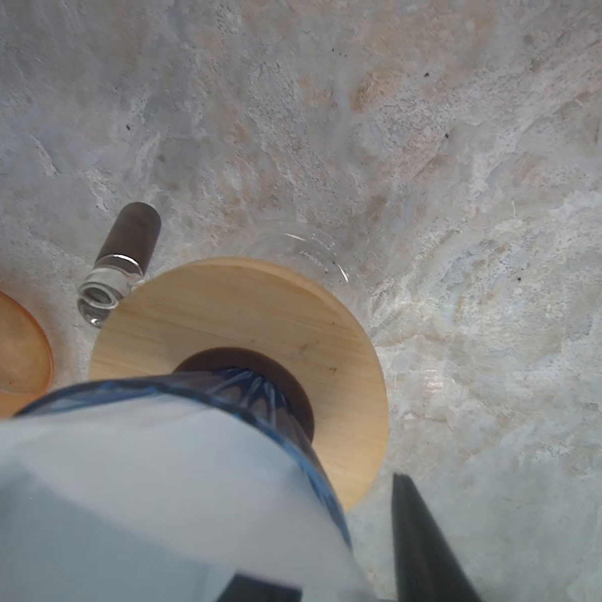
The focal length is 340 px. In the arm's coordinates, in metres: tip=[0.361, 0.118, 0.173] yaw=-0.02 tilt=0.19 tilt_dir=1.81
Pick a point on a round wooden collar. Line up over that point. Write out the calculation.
Round wooden collar: at (222, 302)
Where the gripper would land: (350, 410)
Gap right in the picture ≈ -0.046 m
Gap up in the picture ≈ 0.041 m
Picture right, in the arm's axes = (cos(yaw), sin(yaw)) = (cos(-0.02), sin(-0.02)) = (1.000, -0.020)
Picture up, in the arm's axes = (-sin(yaw), cos(yaw)) = (0.020, 1.000)
Move = gap right × picture right + gap up × picture up = -0.046 × (1.000, -0.020) + 0.041 × (0.020, 1.000) = (-0.045, 0.042) m
Goal = tip + move = (0.361, 0.118) + (-0.045, 0.042) = (0.316, 0.160) m
Distance to move = √((-0.045)² + 0.042²) = 0.062 m
Lined up already (within 0.02 m)? 0.062 ≥ 0.02, so no
